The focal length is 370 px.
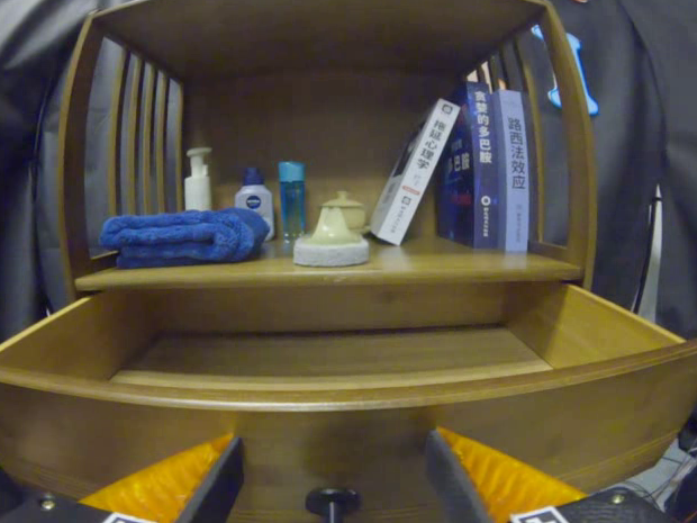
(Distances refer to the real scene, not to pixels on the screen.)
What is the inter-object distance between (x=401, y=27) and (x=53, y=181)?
73.7 centimetres

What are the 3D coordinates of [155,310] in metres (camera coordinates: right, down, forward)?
(-0.267, 0.073, 0.456)

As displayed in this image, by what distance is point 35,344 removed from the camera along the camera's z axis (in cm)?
21.4

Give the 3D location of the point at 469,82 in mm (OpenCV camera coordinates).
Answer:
(167, -290, 438)

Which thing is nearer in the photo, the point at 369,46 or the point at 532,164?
the point at 532,164

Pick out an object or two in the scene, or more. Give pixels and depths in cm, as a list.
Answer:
- white pump bottle [197, 179]: 55.7 cm
- folded blue towel [182, 236]: 35.9 cm
- blue bottle [291, 198]: 57.0 cm
- countertop [463, 265]: 35.3 cm

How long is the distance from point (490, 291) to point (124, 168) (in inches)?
21.36

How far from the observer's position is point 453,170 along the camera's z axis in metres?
0.533

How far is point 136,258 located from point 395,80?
57.0cm

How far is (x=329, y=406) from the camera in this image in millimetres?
132

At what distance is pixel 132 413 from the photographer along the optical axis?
128 millimetres

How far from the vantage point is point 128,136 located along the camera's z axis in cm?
41.9

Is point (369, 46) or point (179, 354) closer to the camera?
point (179, 354)

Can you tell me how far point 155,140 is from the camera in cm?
50.7

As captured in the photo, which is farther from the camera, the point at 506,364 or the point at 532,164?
the point at 532,164

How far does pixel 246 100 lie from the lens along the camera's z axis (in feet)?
2.022

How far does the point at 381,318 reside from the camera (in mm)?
471

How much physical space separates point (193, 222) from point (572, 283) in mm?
411
